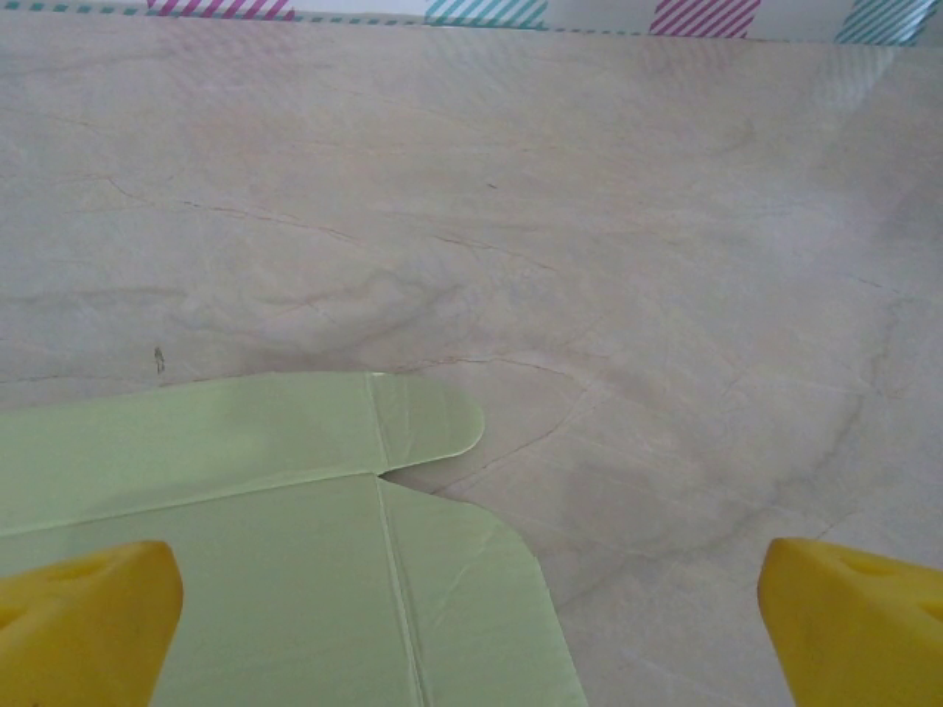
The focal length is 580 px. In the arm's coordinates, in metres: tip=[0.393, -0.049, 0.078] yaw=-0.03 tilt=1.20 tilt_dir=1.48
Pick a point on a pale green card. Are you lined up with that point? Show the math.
Pale green card: pixel (345, 588)
Going straight down, the gripper lands at: (432, 670)
Error right in the image ≈ -0.023 m
Error up in the image ≈ 0.018 m
Image right, in the arm's axes = (cos(yaw), sin(yaw)) = (cos(-0.03), sin(-0.03)) = (1.000, -0.030)
Image up, in the arm's axes = (-sin(yaw), cos(yaw)) = (0.030, 1.000)
Move = error right × image right + error up × image up = -0.023 × (1.000, -0.030) + 0.018 × (0.030, 1.000) = (-0.022, 0.019) m
Goal = tip + move = (0.393, -0.049) + (-0.022, 0.019) = (0.371, -0.030) m
Distance to move = √((-0.022)² + 0.019²) = 0.029 m
Lined up (within 0.02 m)? 0.029 ≥ 0.02, so no
